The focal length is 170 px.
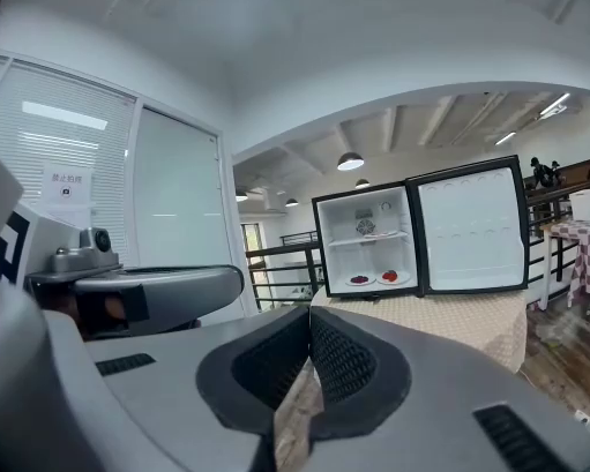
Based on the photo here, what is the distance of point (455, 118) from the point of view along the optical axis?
2576mm

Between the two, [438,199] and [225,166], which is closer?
[438,199]

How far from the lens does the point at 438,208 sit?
49.3 centimetres

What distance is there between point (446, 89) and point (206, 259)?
2.766m

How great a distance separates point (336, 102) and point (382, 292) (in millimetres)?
1668

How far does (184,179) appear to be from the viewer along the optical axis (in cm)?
141.4

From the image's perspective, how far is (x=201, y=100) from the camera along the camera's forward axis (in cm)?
152.0

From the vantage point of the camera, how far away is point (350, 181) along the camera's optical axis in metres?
4.886

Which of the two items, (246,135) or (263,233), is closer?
(246,135)

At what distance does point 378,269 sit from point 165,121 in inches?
80.95

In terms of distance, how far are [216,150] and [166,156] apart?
0.627 metres

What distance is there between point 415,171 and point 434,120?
59.81 inches

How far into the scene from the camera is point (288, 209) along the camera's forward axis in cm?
543.2

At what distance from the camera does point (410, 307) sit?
556mm

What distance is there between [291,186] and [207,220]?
3.983 m

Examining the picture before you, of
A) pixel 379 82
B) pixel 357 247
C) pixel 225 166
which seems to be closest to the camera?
pixel 357 247

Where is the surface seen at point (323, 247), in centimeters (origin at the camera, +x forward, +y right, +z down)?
(76.2, 12.7, 5.2)

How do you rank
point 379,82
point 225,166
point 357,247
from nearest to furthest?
point 357,247, point 379,82, point 225,166

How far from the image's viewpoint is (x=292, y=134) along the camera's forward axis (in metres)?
1.670

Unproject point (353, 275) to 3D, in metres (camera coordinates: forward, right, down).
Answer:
(0.883, 0.309, 0.211)

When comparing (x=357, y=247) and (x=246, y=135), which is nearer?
(x=357, y=247)

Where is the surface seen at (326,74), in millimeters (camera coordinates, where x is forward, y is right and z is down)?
(1372, 295, -1676)

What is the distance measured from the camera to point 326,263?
0.765 metres
